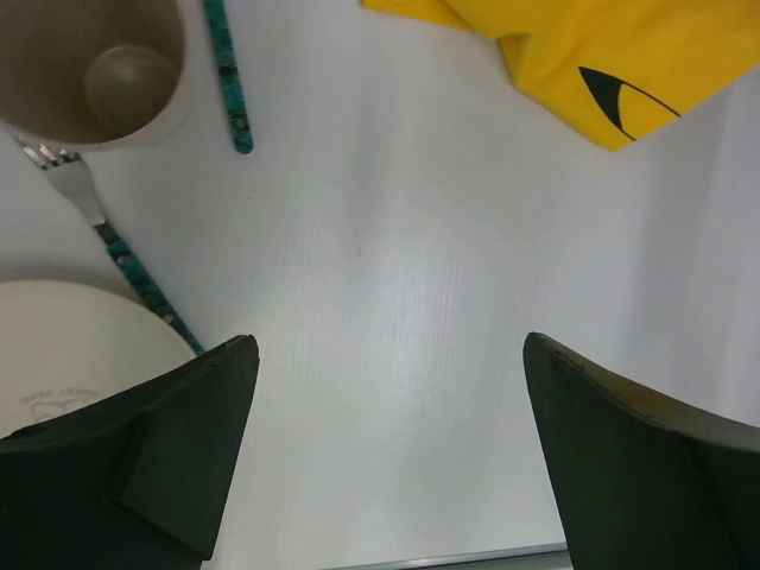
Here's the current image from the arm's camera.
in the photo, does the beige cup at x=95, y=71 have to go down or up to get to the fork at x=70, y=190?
down
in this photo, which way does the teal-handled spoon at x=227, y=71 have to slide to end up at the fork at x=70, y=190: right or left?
left
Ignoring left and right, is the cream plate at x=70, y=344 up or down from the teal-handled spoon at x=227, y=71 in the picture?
down
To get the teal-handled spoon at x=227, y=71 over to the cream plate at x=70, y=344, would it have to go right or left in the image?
left
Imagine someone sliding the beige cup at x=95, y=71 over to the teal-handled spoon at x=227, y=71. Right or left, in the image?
right
